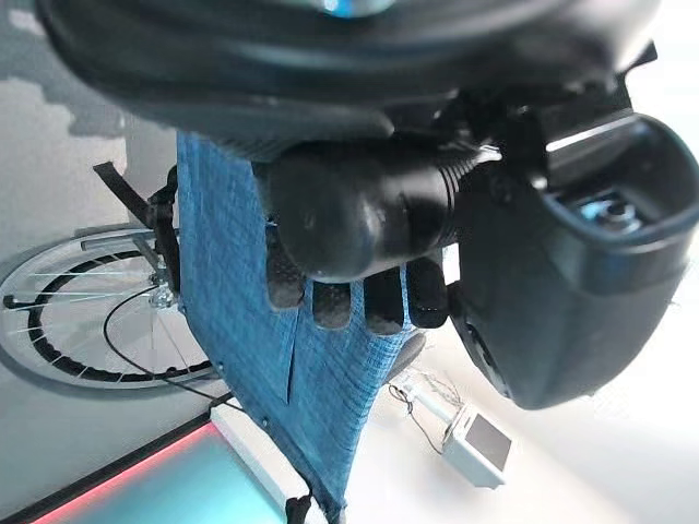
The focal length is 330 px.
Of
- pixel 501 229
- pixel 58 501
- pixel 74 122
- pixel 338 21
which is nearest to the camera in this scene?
pixel 338 21

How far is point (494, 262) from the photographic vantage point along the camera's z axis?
73 millimetres

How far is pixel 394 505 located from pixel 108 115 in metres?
1.596

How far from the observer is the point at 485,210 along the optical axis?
7.1 cm

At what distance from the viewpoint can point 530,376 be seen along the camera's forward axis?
0.257ft

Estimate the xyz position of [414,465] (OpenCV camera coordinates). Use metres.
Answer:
(0.227, 0.884, 1.531)

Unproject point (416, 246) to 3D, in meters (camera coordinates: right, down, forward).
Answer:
(0.013, -0.007, 0.081)

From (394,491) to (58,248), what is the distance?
1.446 meters

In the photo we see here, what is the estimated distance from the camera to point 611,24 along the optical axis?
51 millimetres

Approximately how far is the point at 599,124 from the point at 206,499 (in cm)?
162.7

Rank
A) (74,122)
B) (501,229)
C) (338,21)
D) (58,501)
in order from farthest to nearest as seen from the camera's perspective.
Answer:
1. (58,501)
2. (74,122)
3. (501,229)
4. (338,21)

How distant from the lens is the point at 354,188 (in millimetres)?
71

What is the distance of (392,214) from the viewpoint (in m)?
0.074

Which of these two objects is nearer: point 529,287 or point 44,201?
point 529,287

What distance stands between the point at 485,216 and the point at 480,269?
0.014 meters

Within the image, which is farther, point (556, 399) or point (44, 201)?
point (44, 201)

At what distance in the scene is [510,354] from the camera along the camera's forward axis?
80mm

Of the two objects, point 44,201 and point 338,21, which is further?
point 44,201

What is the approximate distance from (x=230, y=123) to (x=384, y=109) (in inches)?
1.12

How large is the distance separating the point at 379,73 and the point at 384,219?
0.094 feet

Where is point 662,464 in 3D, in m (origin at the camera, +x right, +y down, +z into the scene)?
(1.169, 0.746, 1.280)

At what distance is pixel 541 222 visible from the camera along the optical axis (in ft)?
0.193

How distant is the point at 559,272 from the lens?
5.9cm
